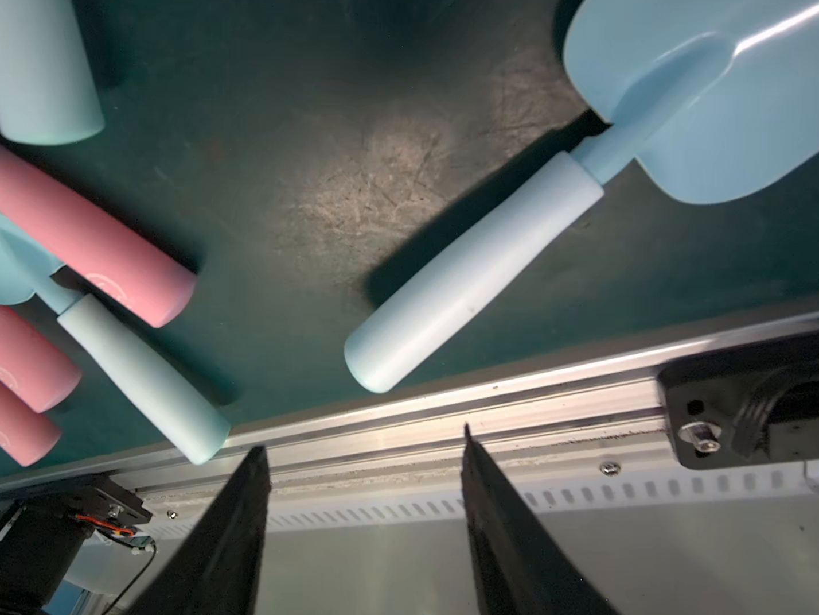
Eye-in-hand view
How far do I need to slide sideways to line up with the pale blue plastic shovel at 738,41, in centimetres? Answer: 8.8 centimetres to the right
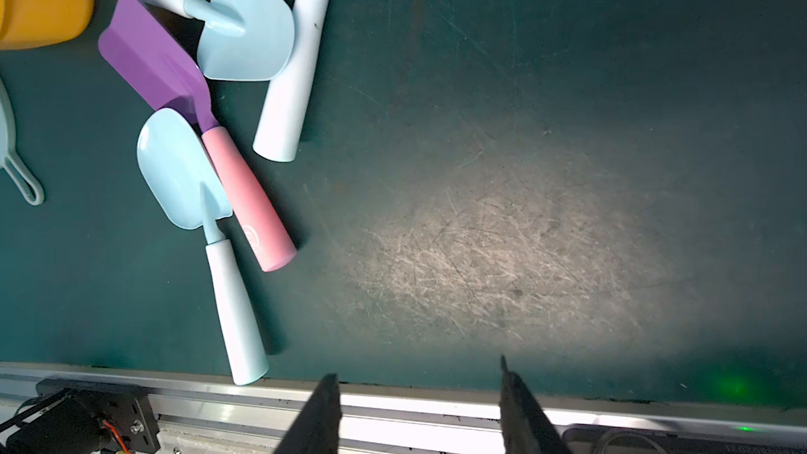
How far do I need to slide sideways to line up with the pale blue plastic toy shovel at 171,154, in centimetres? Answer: 18.5 centimetres to the left
